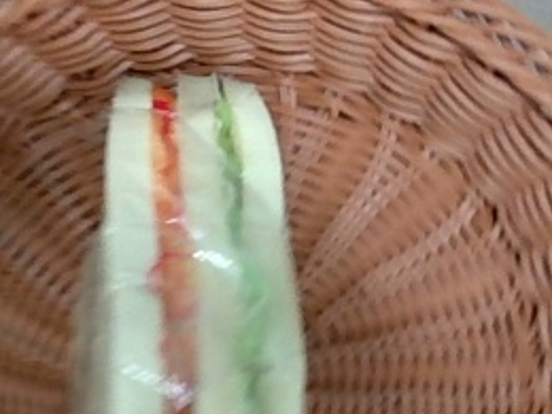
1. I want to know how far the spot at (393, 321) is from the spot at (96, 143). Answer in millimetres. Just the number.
117
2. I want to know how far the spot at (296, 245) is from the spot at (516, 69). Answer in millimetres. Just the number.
92
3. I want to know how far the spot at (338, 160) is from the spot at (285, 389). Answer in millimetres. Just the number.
102
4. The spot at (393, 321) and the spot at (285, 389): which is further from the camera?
spot at (393, 321)
